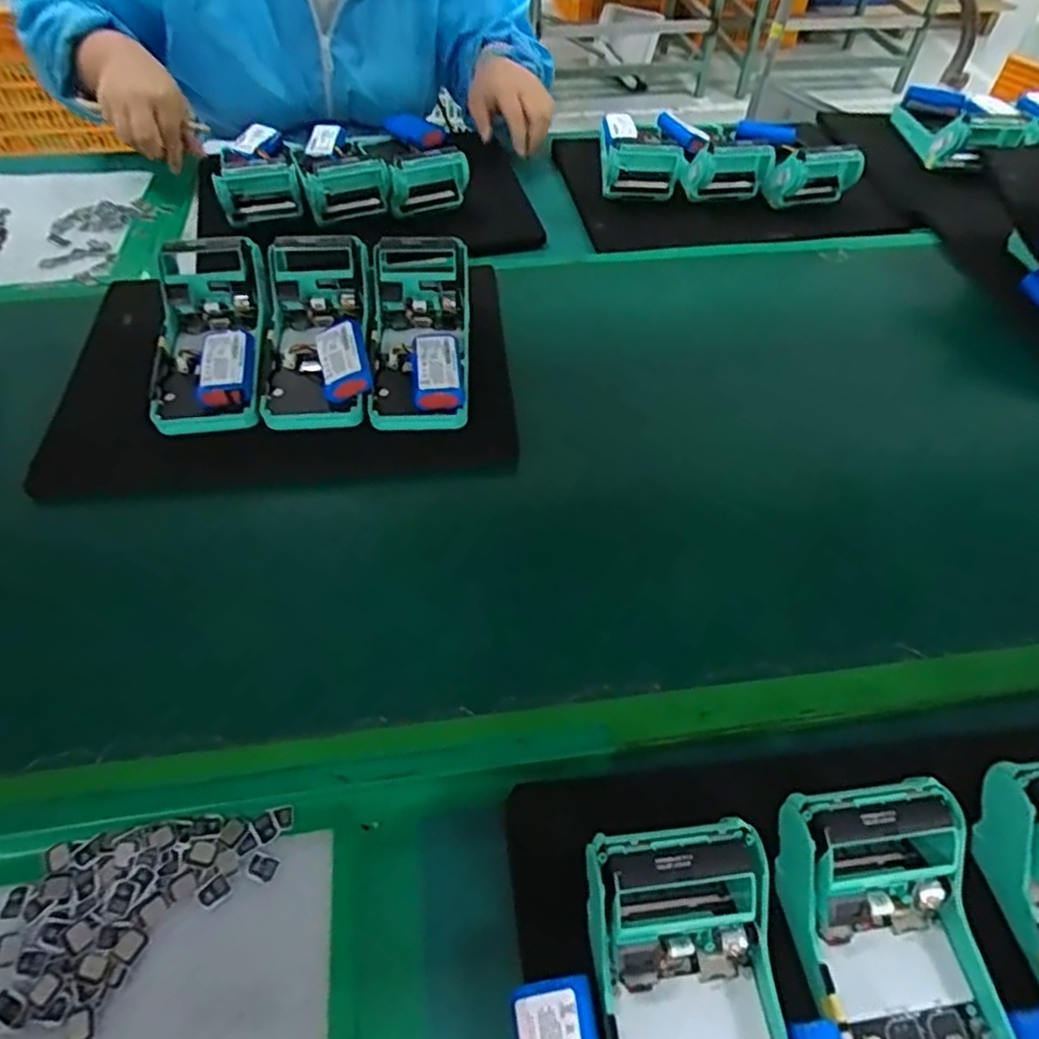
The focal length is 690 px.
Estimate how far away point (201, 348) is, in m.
0.501
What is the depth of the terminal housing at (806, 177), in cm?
73.0
